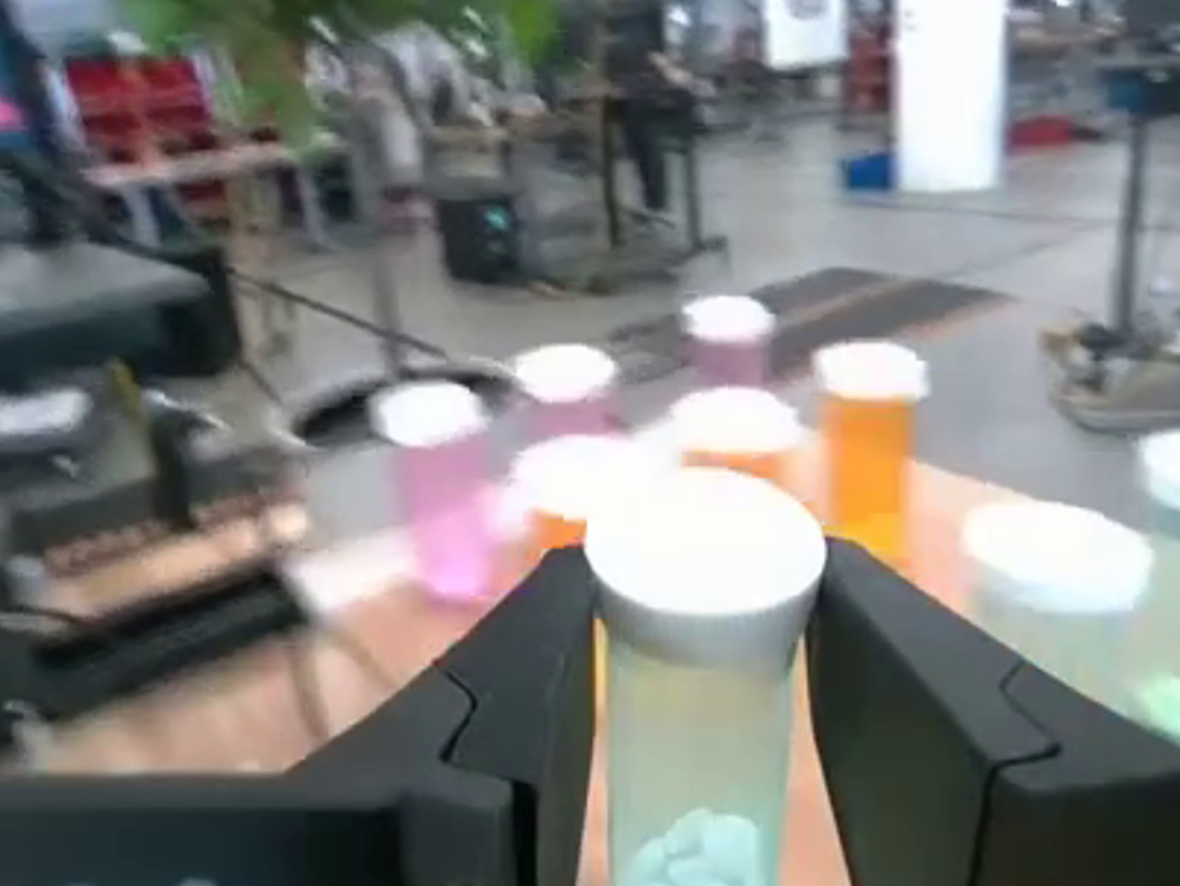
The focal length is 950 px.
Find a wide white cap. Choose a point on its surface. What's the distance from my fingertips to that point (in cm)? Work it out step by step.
Where the fingertips would meet: at (690, 585), depth ≈ 10.9 cm
Wide white cap: at (1061, 561), depth ≈ 15.5 cm
Ahead = object depth − fingertip depth = 15.5 − 10.9 = 4.6 cm
Right of the fingertips ≈ 6.5 cm
Down from the fingertips ≈ 0.4 cm
Straight-line distance = √(ahead² + right² + down²) = √(4.6² + 6.5² + 0.4²) = 8.0 cm
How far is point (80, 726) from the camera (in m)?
0.483
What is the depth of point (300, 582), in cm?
29.9
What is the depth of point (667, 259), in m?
4.880
